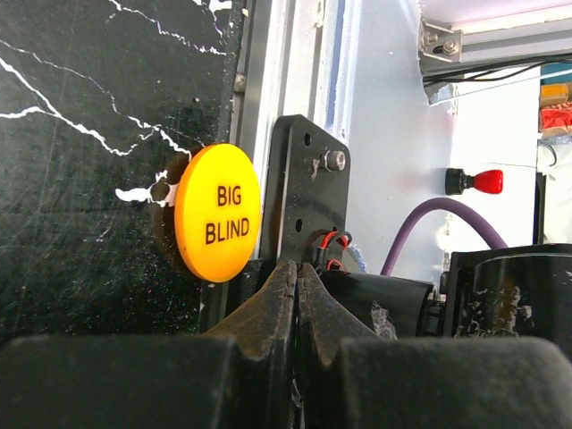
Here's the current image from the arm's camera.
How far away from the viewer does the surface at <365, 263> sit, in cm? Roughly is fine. That's 28 cm.
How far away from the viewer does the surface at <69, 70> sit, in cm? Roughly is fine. That's 9 cm.
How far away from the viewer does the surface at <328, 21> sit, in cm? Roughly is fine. That's 21 cm.
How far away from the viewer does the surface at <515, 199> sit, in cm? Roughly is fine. That's 187 cm.
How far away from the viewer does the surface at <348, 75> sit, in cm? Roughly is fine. That's 24 cm.
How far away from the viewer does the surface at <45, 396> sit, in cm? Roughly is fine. That's 3 cm.
